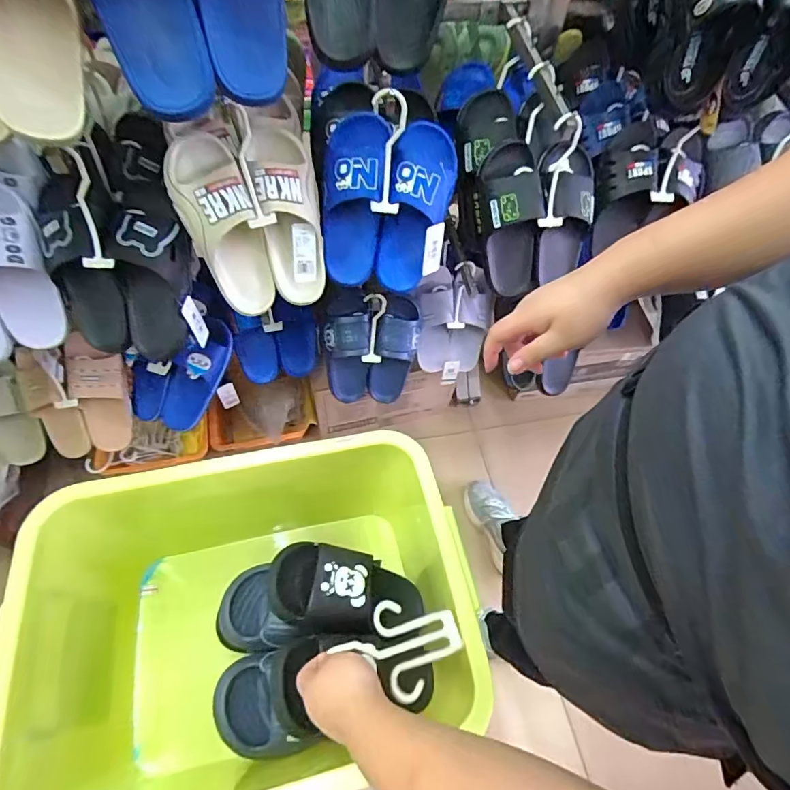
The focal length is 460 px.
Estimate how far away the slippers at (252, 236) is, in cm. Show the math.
Endpoints: (260, 126), (260, 315)
Actual size ≈ 30.4 cm
Apparent size = 315 − 126 = 189 px
Distance from the camera = focal length × actual size ÷ apparent size = 460 × 30.4 ÷ 189 = 74.0 cm
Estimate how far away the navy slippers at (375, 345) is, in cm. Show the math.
Endpoints: (353, 289), (353, 403)
Actual size ≈ 25.6 cm
Apparent size = 403 − 289 = 114 px
Distance from the camera = focal length × actual size ÷ apparent size = 460 × 25.6 ÷ 114 = 103.3 cm
